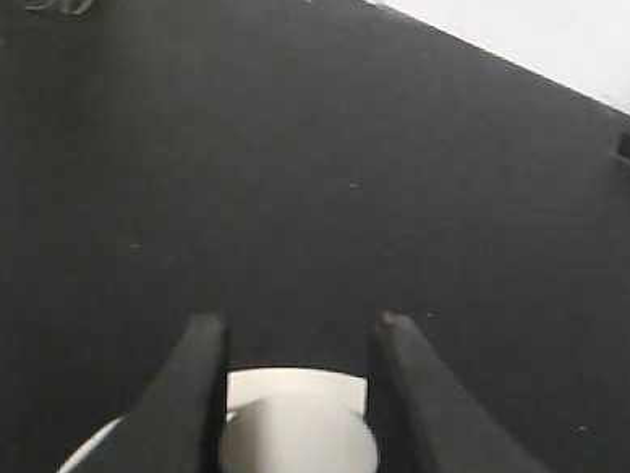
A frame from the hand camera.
Query: Could you estimate how much farther the spot at (20, 190) is from the camera than the spot at (183, 417)?
Result: Close to 546 mm.
Query: Could you estimate how much farther the spot at (263, 185) is from the camera than the spot at (141, 287)?
Result: Close to 119 mm.
Query: Could you estimate how much farther the spot at (214, 201) is from the camera than the spot at (313, 360)?
Result: Close to 136 mm.
Query: The spot at (20, 190) and the spot at (313, 360): distance?
Result: 291 mm or so.
Query: What depth does the camera see the spot at (25, 410) at?
Result: It's about 460 mm away.
